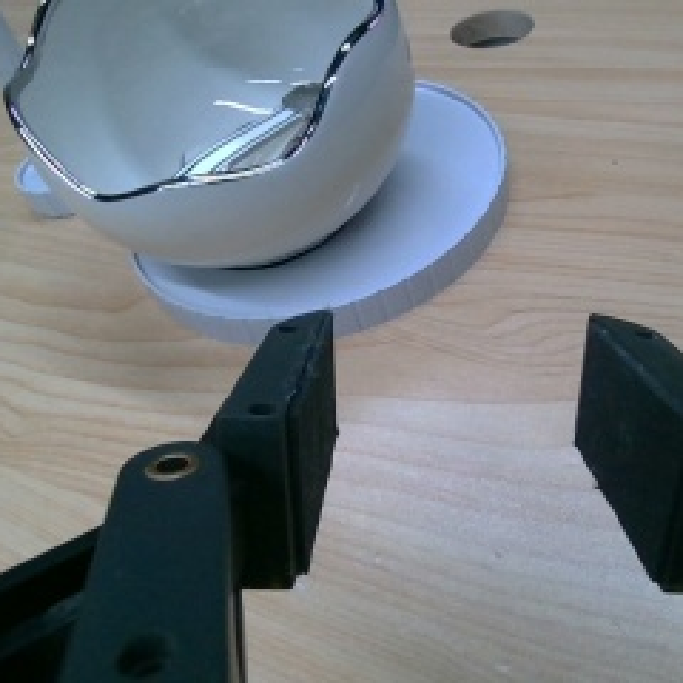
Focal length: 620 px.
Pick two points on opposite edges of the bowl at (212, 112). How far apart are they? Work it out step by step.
True span ≈ 12.1 cm
Opposite edges: (18, 133), (402, 133)
Span in the image = 402 − 18 = 384 px
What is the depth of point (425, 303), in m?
0.23
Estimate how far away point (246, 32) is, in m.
0.26
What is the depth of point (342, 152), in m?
0.19
